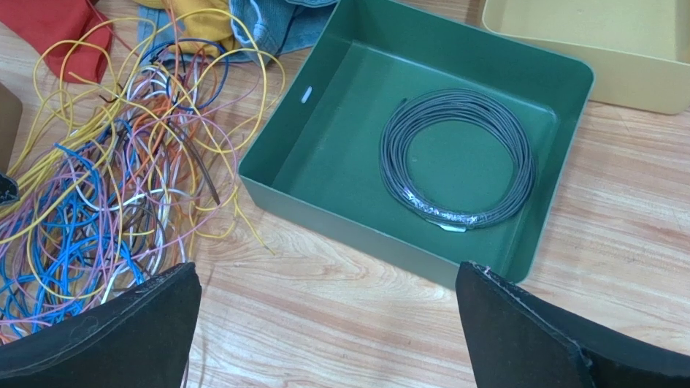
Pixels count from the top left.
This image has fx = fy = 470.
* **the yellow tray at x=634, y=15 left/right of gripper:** right
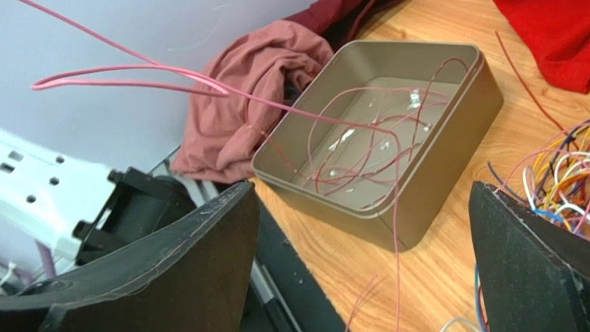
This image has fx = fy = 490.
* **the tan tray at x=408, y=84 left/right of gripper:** right
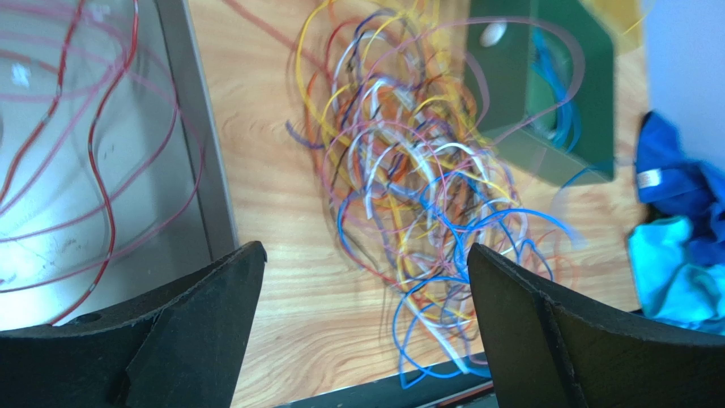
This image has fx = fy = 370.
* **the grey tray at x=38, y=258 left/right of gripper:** left
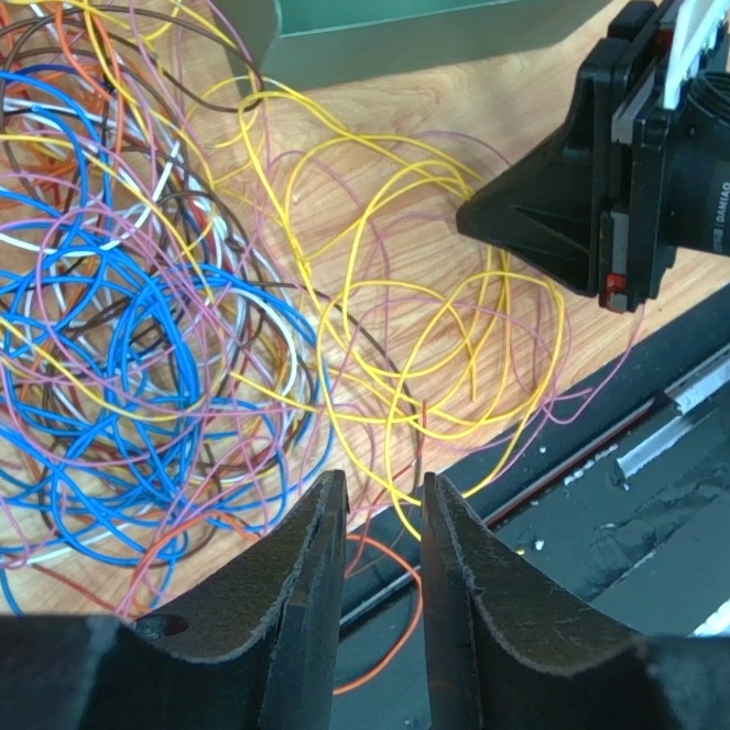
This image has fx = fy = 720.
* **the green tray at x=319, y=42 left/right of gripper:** left
